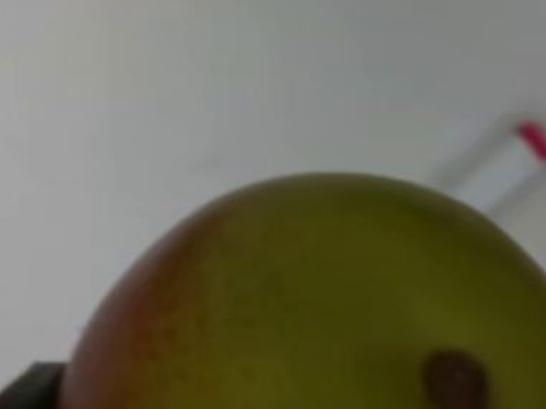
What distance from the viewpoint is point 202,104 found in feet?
0.852

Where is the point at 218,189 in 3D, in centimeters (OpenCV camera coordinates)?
(-1.6, -0.5, 26.5)

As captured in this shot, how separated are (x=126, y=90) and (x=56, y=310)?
0.233ft

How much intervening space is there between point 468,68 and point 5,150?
0.138 meters

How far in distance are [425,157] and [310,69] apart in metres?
0.044

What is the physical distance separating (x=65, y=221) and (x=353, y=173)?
0.087 m

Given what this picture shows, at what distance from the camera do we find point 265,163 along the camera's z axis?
0.263 metres

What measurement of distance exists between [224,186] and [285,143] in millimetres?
23

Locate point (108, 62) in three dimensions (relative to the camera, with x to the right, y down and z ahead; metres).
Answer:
(-0.047, -0.041, 0.257)

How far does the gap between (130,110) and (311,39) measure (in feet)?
0.187

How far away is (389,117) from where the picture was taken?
260mm

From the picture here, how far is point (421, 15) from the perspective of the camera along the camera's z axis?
253mm

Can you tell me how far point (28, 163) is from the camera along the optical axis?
26.4 centimetres

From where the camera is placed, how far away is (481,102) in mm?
258

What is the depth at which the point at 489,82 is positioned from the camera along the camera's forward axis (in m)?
0.257

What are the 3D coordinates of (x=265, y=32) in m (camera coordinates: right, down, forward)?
(-0.002, -0.050, 0.255)

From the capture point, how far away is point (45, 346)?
0.906ft

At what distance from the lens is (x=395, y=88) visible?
0.846 feet
